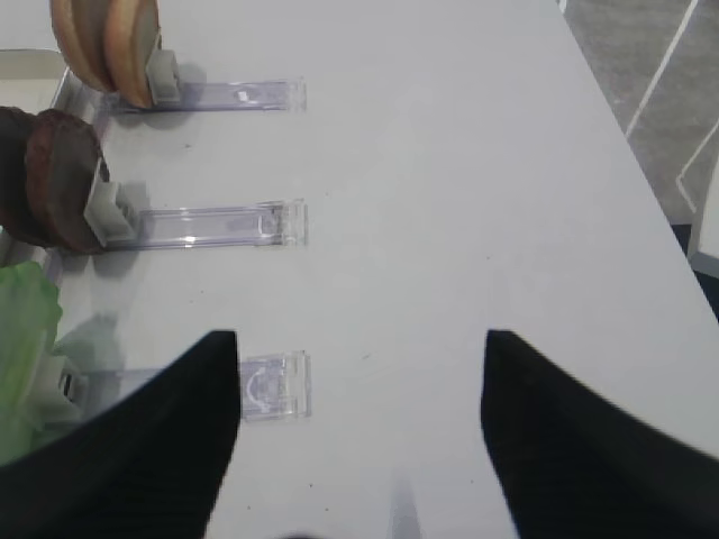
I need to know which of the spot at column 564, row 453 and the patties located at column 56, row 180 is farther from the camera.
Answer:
The patties located at column 56, row 180.
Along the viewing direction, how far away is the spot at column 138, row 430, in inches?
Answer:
Approx. 3in.
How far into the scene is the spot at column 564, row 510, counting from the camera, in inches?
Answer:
Approx. 3in.
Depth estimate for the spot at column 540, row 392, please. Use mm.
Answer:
Approx. 90mm.
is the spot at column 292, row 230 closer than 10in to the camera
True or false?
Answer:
False.
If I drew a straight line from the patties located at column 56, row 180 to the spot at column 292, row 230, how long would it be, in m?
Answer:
Approx. 0.15m.
